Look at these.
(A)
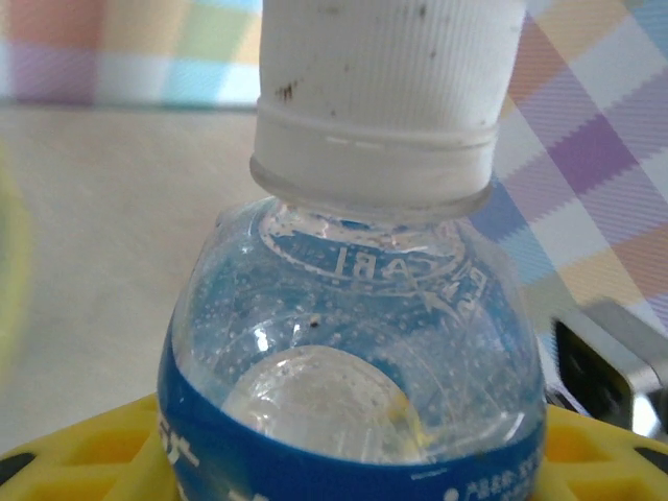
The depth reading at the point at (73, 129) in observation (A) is 19.8 in.
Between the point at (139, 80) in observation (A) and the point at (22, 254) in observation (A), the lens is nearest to the point at (22, 254) in observation (A).
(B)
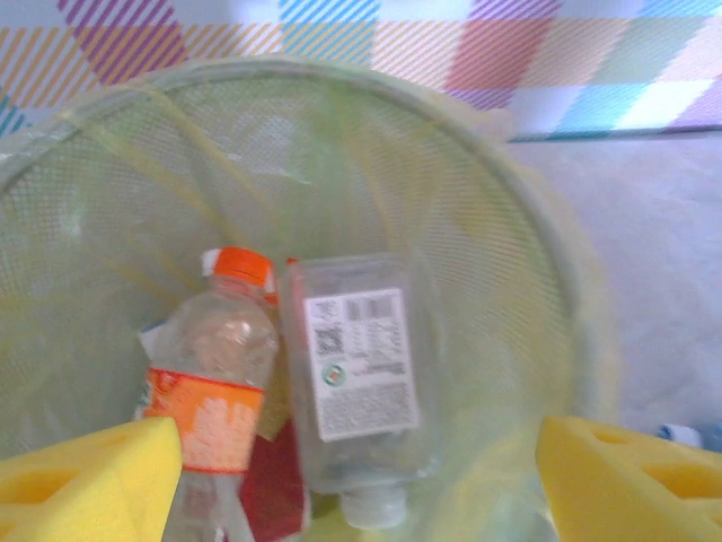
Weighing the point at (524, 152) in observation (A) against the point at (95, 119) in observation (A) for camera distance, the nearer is the point at (95, 119) in observation (A).
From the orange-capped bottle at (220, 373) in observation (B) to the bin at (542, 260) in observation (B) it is 6.3 in.
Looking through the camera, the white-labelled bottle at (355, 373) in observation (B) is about 10.5 in away.
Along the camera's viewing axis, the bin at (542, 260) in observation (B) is 7.9 in out.
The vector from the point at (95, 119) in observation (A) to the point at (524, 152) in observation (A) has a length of 25.2 in.
